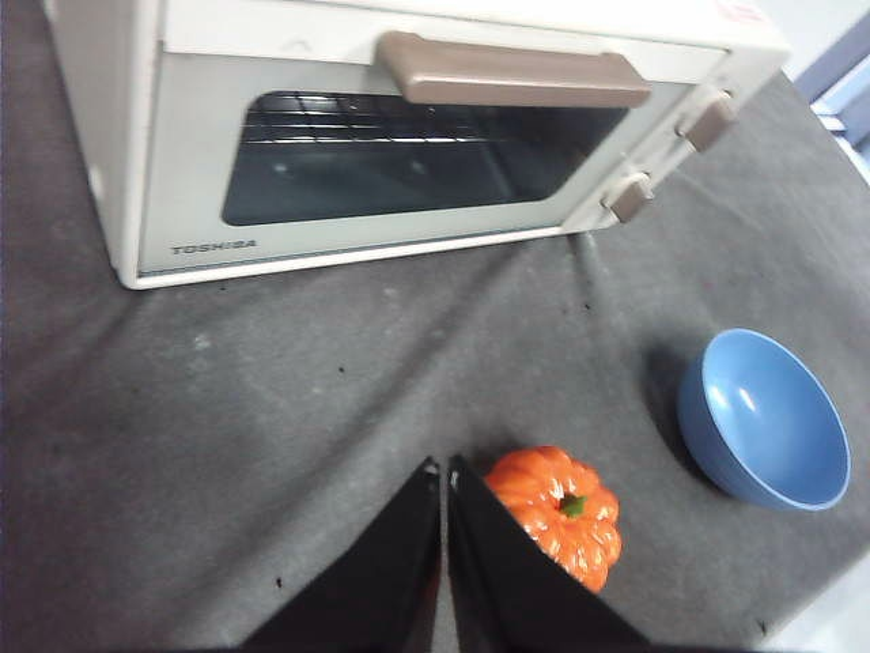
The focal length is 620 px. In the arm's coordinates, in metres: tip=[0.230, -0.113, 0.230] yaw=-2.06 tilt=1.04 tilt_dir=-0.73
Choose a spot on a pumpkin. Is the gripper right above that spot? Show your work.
Pumpkin: at (560, 514)
Where the gripper would land: (276, 636)
Gap right in the image: about 0.138 m
Gap up in the image: about 0.061 m
Image right, in the arm's axes = (cos(yaw), sin(yaw)) = (cos(-2.06), sin(-2.06)) = (-0.470, -0.883)
Image up, in the arm's axes = (-sin(yaw), cos(yaw)) = (0.883, -0.470)
Move = gap right * image right + gap up * image up = 0.138 * (-0.470, -0.883) + 0.061 * (0.883, -0.470) = (-0.011, -0.151) m
Target = tip + move = (0.230, -0.113) + (-0.011, -0.151) = (0.219, -0.264) m
Distance to move = sqrt((-0.011)^2 + (-0.151)^2) = 0.151 m
Lined up (within 0.02 m)? 0.151 >= 0.02, so no
